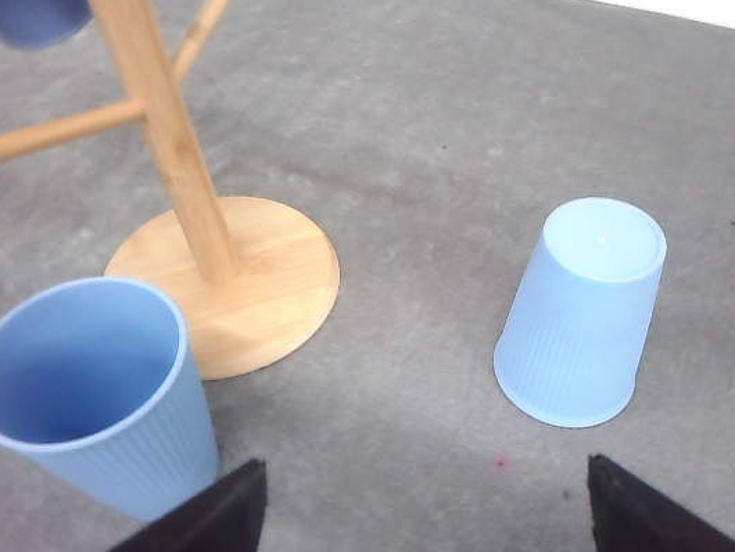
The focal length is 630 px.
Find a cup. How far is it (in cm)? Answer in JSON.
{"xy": [90, 389], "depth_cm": 30.5}
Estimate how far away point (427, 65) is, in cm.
57.4
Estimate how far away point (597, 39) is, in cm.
60.5
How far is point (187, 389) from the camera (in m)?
0.264
